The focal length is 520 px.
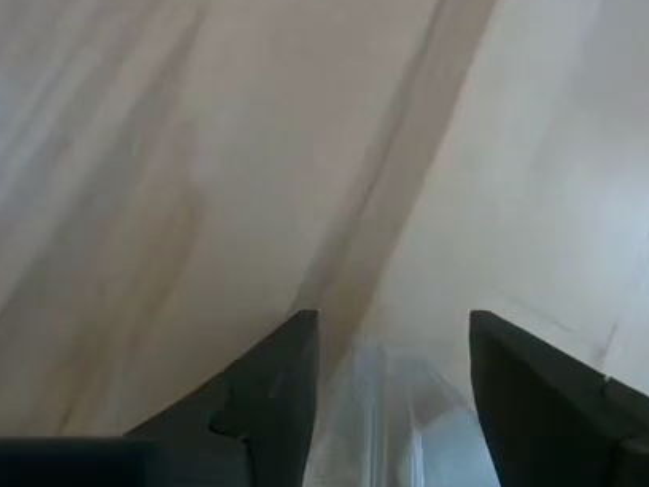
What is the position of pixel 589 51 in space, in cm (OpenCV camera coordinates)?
(7.3, -5.3, 13.7)

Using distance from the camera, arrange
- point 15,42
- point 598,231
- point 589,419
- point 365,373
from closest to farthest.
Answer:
point 589,419 → point 15,42 → point 365,373 → point 598,231

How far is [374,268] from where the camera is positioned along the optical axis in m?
0.116

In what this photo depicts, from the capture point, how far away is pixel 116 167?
99mm

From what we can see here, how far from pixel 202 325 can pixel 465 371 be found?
64mm

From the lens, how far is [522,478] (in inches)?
3.07

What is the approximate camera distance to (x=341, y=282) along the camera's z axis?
0.373ft

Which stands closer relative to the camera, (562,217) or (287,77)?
(287,77)

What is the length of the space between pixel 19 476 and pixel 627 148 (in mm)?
157

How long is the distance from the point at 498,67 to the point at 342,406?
0.298ft

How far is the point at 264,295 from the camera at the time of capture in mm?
108

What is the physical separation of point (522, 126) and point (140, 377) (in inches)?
4.20

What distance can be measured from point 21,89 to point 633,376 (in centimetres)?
16.5

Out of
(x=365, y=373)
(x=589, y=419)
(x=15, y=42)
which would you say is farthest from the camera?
(x=365, y=373)

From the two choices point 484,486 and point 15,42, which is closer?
point 15,42

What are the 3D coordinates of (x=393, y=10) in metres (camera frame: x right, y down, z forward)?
(0.016, -0.054, 0.118)

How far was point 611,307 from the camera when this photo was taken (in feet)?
0.459

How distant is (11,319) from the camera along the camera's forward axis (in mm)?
94

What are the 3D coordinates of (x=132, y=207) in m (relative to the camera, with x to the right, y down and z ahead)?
(-0.036, -0.007, 0.100)

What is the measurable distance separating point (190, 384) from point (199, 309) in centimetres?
1.5

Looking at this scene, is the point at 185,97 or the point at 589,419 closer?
the point at 589,419

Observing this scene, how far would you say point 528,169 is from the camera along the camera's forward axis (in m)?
0.130

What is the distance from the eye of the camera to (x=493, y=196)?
12.7 cm
